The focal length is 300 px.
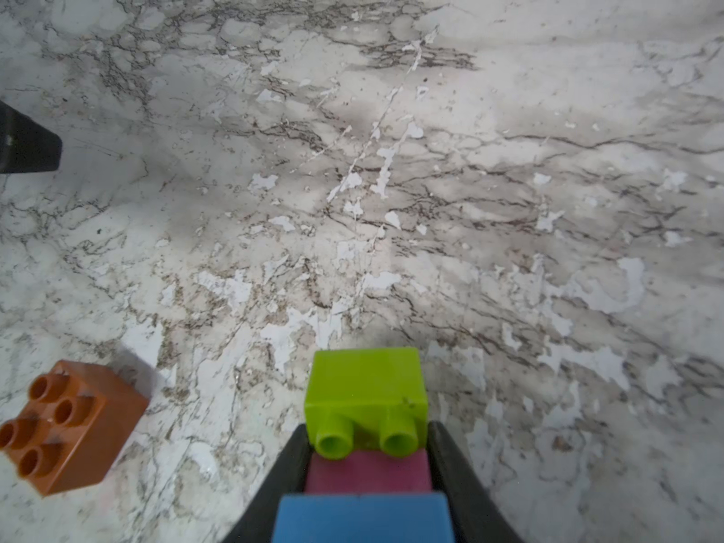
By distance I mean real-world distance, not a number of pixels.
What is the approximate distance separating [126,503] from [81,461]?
2.2cm

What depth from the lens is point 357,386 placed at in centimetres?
7.7

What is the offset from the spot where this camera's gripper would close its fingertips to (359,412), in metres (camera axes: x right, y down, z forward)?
(-0.001, -0.018, -0.021)

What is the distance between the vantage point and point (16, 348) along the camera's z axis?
0.487ft

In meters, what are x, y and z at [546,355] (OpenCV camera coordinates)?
(0.065, 0.027, 0.107)

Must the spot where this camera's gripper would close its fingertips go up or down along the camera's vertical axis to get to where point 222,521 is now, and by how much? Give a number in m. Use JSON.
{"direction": "down", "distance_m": 0.031}

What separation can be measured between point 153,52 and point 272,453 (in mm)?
267

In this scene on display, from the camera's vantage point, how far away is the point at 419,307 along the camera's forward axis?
0.121 metres

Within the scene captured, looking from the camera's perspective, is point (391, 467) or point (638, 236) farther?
point (638, 236)

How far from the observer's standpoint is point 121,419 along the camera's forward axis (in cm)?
11.7

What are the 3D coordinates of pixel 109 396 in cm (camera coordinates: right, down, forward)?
(-9.3, 4.3, 11.2)

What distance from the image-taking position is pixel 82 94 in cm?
21.8

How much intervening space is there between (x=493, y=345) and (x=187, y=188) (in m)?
0.168

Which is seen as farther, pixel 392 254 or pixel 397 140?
pixel 397 140

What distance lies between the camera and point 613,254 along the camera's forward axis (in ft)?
0.377

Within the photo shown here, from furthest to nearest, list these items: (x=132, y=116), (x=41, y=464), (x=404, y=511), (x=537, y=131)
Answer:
(x=132, y=116) > (x=537, y=131) > (x=41, y=464) > (x=404, y=511)

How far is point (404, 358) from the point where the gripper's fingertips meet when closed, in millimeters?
32

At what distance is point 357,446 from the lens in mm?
78

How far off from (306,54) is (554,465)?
228mm

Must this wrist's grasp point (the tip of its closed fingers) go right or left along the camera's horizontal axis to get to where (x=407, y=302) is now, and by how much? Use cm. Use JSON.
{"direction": "right", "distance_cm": 1.7}

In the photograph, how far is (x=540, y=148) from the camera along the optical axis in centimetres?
13.7

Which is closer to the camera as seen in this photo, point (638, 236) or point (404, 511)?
point (404, 511)

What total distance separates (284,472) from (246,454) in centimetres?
4.9

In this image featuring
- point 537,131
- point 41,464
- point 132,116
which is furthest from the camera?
point 132,116

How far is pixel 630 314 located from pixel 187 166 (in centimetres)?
21.6

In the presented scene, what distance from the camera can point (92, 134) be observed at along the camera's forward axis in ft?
0.653

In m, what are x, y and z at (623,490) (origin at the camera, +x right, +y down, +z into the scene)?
(0.078, 0.061, 0.090)
